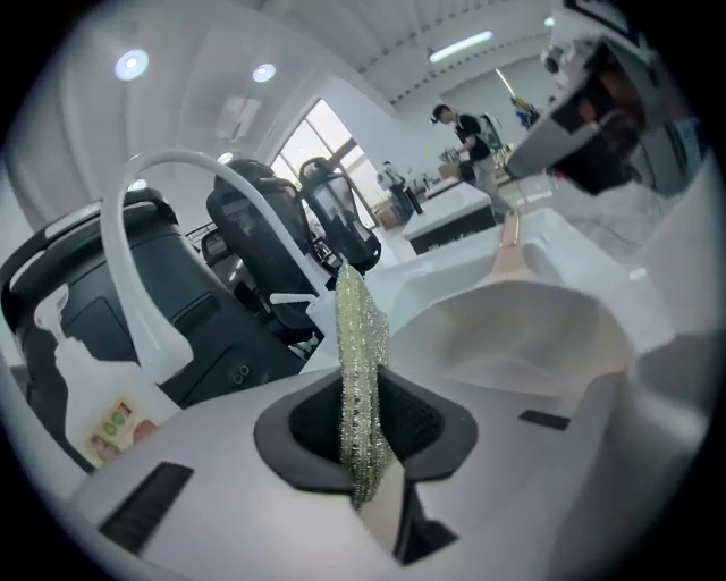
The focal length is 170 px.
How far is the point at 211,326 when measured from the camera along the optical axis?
0.967ft

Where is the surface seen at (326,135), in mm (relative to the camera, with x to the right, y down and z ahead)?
(-948, -4095, 3707)

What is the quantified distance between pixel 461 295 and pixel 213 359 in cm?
48.1

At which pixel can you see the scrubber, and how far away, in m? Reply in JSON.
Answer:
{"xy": [357, 352], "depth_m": 0.089}

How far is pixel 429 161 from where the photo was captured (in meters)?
3.20

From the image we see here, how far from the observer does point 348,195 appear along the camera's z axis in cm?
119.0

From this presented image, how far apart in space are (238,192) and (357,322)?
0.66 m

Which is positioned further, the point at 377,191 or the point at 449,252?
the point at 377,191

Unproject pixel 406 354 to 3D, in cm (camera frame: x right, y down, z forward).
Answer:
(7.5, 11.3, 26.4)

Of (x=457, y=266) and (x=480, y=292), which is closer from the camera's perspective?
(x=480, y=292)

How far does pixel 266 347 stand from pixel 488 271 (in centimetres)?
53.9

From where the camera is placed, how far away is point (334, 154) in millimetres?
3988

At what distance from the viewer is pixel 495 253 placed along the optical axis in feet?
0.91

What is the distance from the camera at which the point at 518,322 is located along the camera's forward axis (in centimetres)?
18.3

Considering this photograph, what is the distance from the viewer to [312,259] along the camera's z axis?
74.0 cm

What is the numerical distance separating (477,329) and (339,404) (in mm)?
244

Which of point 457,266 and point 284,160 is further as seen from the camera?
point 284,160

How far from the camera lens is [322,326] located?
0.818 feet
